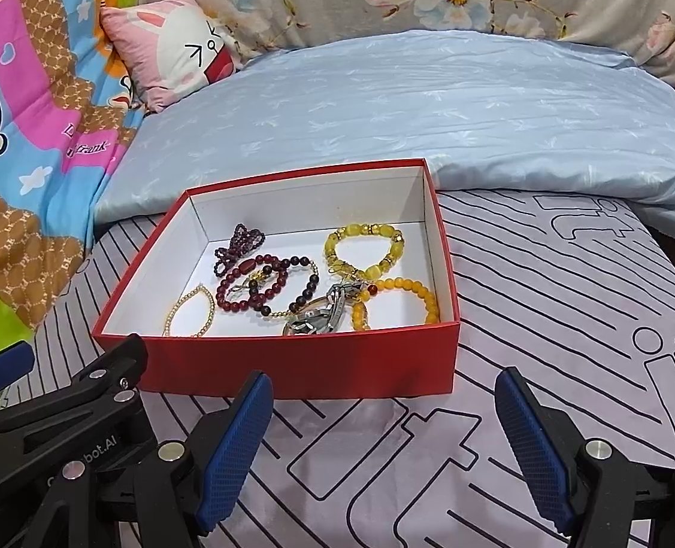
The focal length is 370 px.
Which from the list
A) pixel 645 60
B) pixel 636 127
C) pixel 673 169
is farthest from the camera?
pixel 645 60

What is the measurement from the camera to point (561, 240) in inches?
11.16

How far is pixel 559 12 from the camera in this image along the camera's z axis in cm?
72.8

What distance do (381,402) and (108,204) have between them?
1.478 ft

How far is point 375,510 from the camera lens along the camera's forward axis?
6.50 inches

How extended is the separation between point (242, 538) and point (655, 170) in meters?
0.519

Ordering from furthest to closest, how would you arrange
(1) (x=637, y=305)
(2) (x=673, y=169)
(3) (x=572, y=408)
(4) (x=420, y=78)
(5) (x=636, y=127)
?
(4) (x=420, y=78) > (5) (x=636, y=127) > (2) (x=673, y=169) > (1) (x=637, y=305) > (3) (x=572, y=408)

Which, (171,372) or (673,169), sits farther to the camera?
(673,169)

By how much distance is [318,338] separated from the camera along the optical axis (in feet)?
0.576

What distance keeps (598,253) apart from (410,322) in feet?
0.597

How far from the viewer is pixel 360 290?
273mm

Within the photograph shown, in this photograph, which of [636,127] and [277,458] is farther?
[636,127]

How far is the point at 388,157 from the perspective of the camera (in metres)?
0.374

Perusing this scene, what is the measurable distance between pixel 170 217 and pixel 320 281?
152 millimetres

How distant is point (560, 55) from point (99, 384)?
3.681 ft

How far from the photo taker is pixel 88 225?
0.441 meters

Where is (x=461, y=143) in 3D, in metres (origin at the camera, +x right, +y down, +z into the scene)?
(0.134, -0.145, 0.376)

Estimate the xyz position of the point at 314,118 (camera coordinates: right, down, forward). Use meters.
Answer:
(-0.038, -0.227, 0.509)

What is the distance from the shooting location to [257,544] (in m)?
0.159

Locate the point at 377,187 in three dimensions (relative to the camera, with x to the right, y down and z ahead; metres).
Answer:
(0.034, -0.076, 0.318)

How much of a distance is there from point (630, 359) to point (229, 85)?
0.951m

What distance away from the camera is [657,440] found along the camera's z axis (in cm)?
14.1
